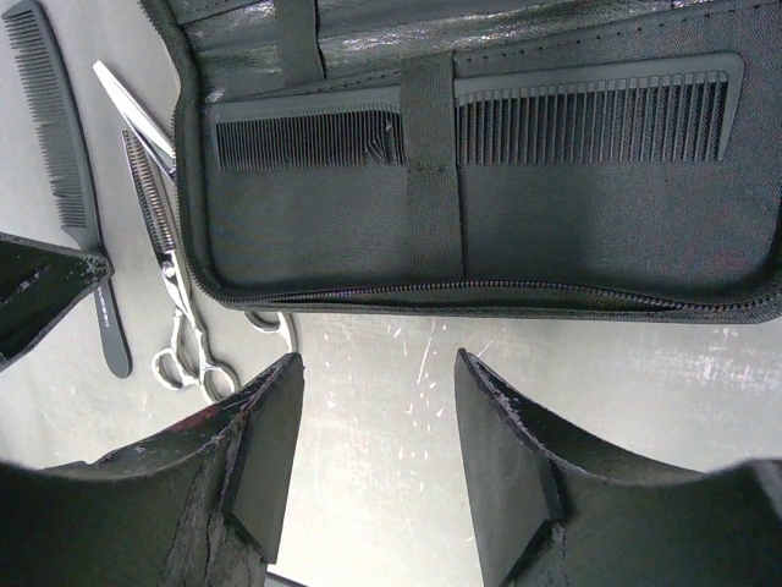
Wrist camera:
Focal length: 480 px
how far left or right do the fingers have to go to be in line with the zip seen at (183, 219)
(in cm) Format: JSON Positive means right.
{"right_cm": -8.6}
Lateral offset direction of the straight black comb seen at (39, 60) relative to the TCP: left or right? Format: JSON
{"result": "left"}
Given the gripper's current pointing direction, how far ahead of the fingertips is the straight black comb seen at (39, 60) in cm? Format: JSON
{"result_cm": 17.0}
